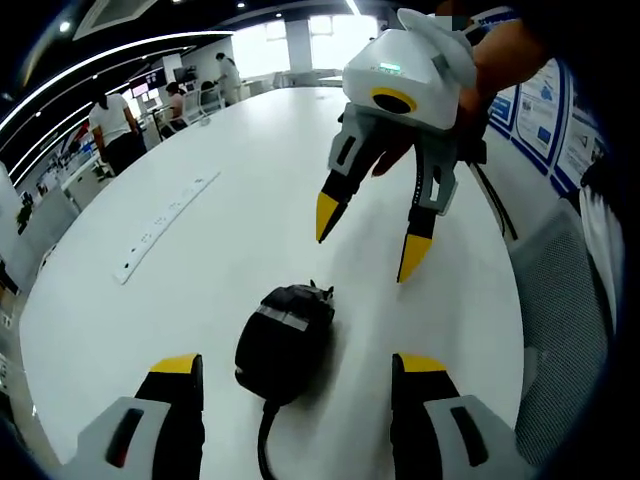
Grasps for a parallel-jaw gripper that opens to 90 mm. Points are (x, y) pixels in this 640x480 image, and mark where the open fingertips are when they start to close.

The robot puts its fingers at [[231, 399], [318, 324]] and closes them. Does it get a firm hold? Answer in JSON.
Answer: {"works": false, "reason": "finger_hits_object"}

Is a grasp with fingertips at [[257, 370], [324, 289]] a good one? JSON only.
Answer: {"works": false, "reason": "finger_hits_object"}

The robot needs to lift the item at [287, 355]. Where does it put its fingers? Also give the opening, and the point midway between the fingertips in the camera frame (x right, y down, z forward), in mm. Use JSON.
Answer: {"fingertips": [[237, 326], [338, 361]], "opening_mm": 78, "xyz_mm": [-16, 64, 137]}

